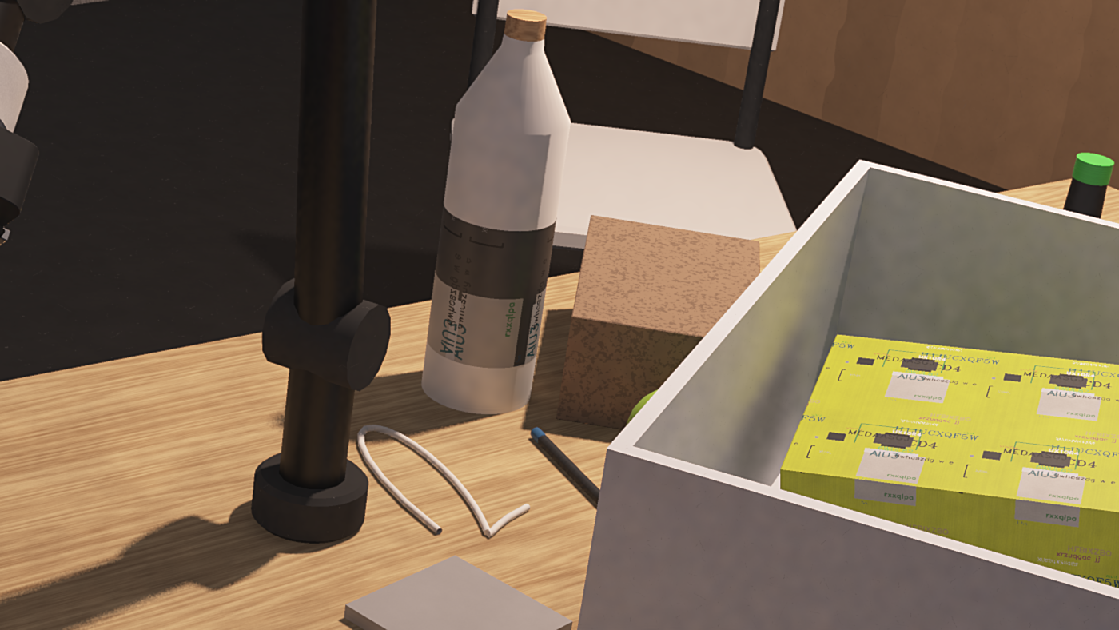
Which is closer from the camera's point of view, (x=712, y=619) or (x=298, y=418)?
(x=712, y=619)

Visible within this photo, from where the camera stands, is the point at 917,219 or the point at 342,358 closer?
the point at 342,358

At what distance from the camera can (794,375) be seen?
5.225ft

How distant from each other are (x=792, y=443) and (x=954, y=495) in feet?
0.39

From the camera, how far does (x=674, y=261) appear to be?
5.870 ft

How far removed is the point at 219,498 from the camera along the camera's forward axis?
1.50 metres

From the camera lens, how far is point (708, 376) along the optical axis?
1304 mm

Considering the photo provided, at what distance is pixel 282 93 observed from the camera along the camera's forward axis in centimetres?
440.3

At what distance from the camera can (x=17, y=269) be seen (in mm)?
3405

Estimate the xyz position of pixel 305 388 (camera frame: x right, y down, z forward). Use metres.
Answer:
(-0.169, 0.049, 1.427)

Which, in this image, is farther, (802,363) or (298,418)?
(802,363)

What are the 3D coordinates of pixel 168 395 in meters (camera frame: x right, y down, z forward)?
(-0.298, 0.061, 1.633)

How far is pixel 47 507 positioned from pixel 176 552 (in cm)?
10.2

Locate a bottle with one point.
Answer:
(497, 228)

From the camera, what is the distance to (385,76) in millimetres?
4605

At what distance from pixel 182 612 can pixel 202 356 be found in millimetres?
384

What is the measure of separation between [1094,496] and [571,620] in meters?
0.34

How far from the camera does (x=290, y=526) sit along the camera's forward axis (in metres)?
1.45
